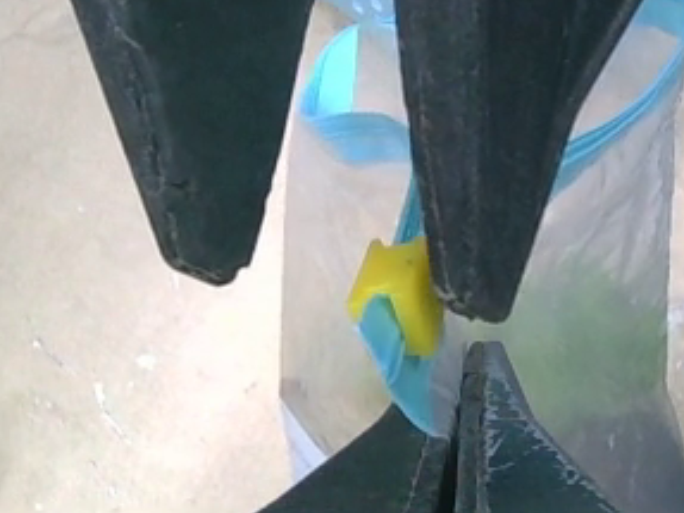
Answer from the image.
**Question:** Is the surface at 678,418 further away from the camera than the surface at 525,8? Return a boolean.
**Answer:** True

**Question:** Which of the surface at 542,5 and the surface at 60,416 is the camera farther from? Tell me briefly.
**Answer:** The surface at 60,416 is deeper.

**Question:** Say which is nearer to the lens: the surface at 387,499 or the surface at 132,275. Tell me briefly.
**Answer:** The surface at 387,499.

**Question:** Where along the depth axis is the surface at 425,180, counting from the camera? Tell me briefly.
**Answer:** Depth: 9.7 centimetres.

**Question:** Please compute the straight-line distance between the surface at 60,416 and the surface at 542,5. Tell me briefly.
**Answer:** 35.6 centimetres

